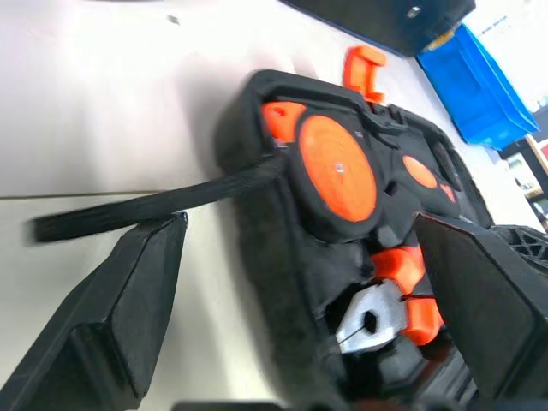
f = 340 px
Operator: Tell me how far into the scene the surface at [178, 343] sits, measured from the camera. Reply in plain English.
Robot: Around 100 millimetres.
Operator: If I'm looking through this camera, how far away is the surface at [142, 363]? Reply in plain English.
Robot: About 70 millimetres.
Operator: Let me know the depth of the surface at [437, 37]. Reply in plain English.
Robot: 439 millimetres from the camera.
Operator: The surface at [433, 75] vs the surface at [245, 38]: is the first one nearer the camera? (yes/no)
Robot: No
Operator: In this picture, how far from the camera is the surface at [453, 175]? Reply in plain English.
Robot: Roughly 276 millimetres.
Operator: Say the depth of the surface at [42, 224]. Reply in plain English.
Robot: The surface at [42, 224] sits about 76 millimetres away.
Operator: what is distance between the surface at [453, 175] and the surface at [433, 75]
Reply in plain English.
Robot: They're about 344 millimetres apart.
